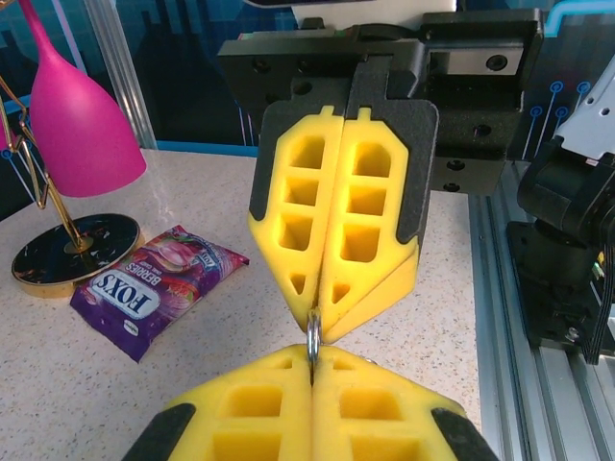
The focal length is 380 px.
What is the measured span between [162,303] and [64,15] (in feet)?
1.99

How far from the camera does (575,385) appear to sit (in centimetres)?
31.2

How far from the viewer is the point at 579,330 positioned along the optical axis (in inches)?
13.43

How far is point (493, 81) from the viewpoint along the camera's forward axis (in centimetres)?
12.1

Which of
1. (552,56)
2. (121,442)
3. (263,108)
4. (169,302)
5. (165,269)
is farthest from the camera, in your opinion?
(552,56)

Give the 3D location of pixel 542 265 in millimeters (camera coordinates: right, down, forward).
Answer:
(242, 37, 383)

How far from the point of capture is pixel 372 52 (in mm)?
111

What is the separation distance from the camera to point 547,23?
53.4 cm

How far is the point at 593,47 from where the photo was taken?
53.3 centimetres

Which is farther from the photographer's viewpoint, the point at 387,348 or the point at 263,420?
the point at 387,348

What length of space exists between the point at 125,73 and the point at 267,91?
77.7cm

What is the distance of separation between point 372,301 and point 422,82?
6.4 centimetres

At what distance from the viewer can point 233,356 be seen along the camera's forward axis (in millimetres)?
356

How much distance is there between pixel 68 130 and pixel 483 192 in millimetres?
320

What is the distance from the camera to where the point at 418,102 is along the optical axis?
0.334ft

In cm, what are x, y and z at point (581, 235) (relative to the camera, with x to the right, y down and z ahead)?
(24.0, 0.5, 32.4)

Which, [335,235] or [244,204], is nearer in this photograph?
[335,235]

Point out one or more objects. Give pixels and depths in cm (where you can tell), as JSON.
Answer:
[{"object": "purple snack packet", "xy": [159, 288], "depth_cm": 39.6}, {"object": "keyring", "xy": [313, 338]}]
